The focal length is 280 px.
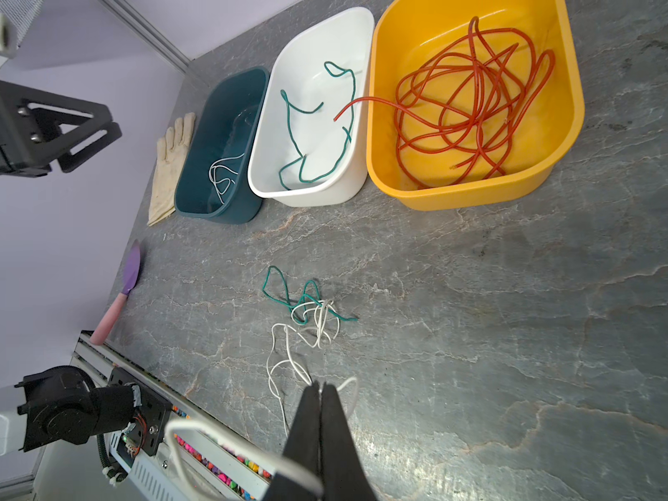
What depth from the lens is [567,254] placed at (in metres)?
0.241

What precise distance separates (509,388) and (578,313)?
0.248 feet

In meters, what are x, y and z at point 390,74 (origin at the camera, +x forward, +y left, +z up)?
(0.337, -0.067, 0.200)

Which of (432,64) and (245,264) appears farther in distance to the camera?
(245,264)

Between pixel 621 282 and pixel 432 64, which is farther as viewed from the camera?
pixel 432 64

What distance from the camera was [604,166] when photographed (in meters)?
0.243

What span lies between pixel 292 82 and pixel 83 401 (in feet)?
1.710

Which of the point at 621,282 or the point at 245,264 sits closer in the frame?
the point at 621,282

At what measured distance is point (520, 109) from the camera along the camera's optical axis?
282 mm

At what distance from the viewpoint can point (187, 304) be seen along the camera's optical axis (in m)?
0.474

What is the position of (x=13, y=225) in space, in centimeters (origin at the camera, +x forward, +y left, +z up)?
(52.5, 64.3, 4.7)

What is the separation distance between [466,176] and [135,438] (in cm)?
59.1

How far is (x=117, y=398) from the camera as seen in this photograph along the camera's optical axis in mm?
420

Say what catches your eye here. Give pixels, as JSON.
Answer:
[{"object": "green cable", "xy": [270, 284]}, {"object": "white cable", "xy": [195, 424]}]

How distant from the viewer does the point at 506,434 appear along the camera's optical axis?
0.763 ft

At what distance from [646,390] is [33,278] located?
91.2 cm

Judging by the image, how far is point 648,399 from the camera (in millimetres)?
203

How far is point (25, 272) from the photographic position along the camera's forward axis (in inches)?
21.53
